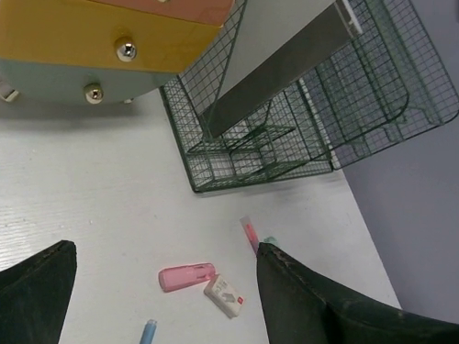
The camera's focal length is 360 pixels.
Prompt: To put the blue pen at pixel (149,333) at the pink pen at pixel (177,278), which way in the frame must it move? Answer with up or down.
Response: Up.

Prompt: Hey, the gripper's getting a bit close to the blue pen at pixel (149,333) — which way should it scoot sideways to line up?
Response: Left.

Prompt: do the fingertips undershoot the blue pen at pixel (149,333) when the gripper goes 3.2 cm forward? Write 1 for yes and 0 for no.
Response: 1

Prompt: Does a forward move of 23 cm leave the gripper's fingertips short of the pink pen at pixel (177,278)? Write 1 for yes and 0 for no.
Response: 0

